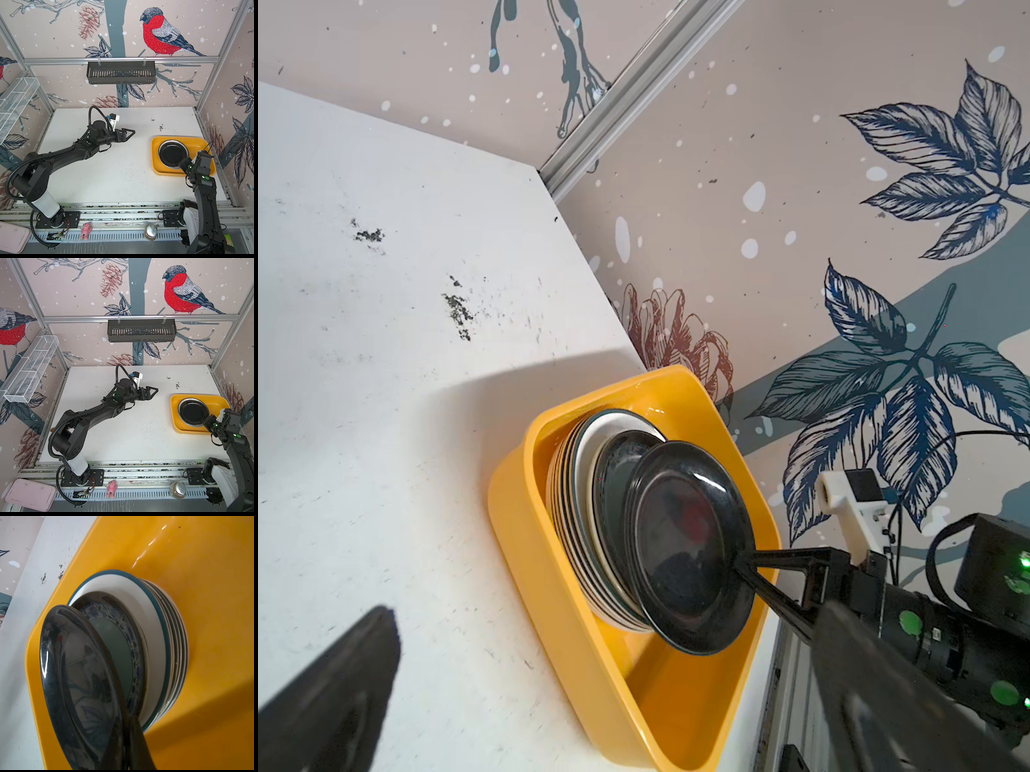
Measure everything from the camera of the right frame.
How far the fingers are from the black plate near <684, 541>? 0.290 metres
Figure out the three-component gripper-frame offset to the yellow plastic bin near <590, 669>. 0.006 metres left; 0.188 metres down; 0.106 metres forward
